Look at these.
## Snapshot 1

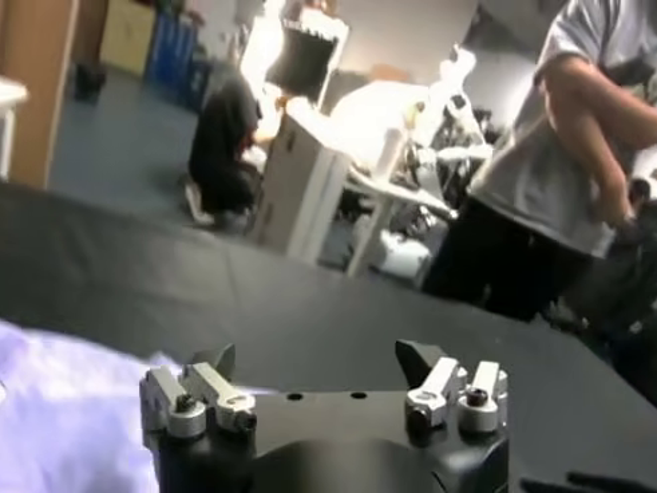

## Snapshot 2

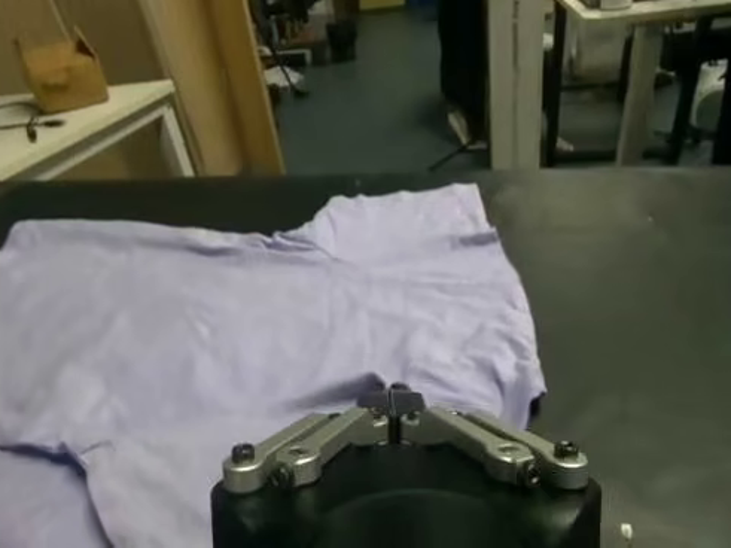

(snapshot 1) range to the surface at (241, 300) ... 60.1 centimeters.
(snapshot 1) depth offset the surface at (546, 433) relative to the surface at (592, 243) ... -73.7 centimeters.
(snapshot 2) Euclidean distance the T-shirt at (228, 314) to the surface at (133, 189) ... 36.9 centimeters.
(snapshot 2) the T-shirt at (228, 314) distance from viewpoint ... 37.8 centimeters.
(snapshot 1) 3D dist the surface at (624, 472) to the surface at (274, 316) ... 43.9 centimeters.
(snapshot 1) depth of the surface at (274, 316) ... 58.5 centimeters.
